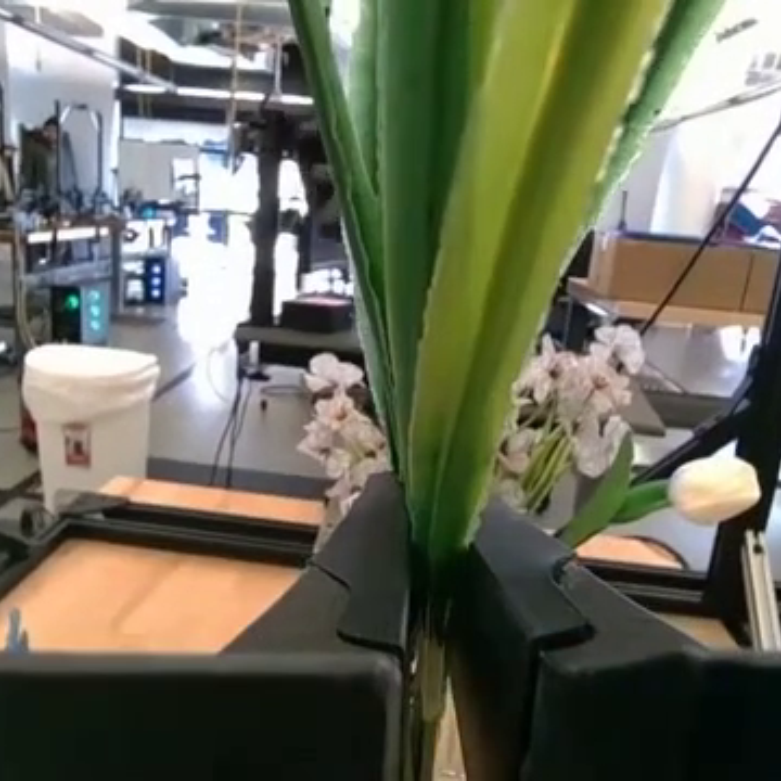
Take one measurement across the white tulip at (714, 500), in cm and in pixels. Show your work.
Actual size: about 3.4 cm
Edges: (714, 458), (714, 523)
Size in pixels = 523 - 458 = 65 px
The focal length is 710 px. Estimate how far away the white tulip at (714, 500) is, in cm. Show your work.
Depth = focal length * actual size / size in pixels = 710 * 3.4 / 65 = 37.1 cm
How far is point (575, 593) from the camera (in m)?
0.068
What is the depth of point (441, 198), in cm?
7.8
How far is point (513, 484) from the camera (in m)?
0.414
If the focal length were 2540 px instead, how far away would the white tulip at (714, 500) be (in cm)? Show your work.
Depth = focal length * actual size / size in pixels = 2540 * 3.4 / 65 = 132.9 cm
